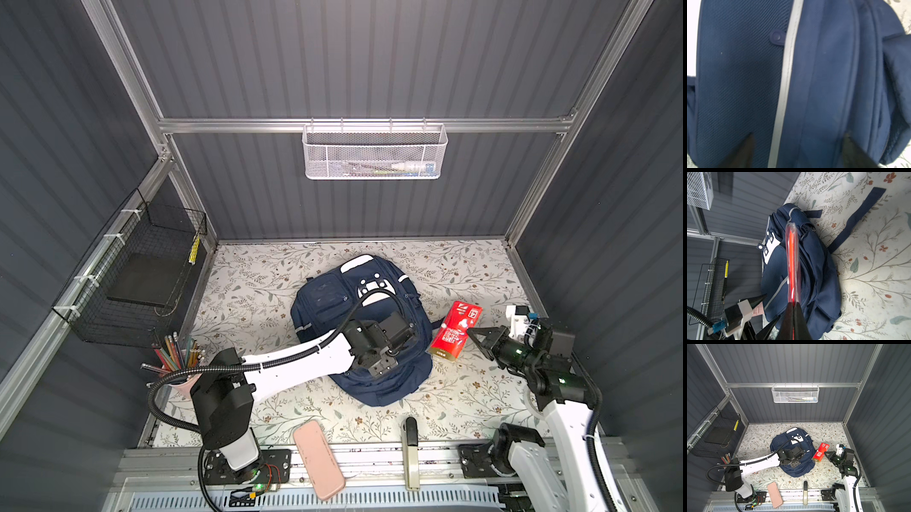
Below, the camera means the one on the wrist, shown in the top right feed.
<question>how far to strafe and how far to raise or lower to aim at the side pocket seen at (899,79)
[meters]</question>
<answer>0.108 meters to the right; 0.034 meters up.</answer>
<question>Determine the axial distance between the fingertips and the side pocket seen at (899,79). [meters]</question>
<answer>0.035 meters.</answer>
